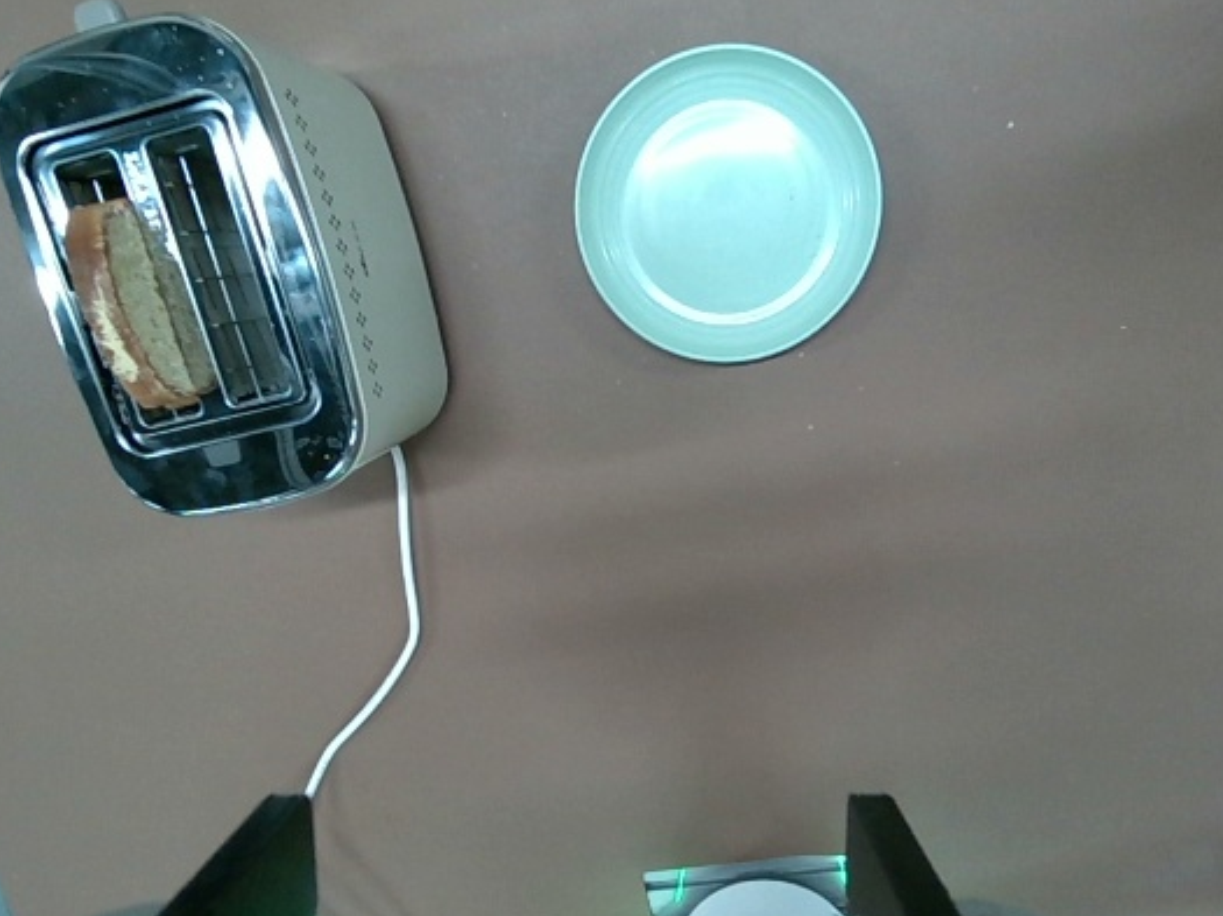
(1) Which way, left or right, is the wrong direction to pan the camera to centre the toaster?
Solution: right
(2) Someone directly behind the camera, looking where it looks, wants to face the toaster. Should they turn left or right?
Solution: left
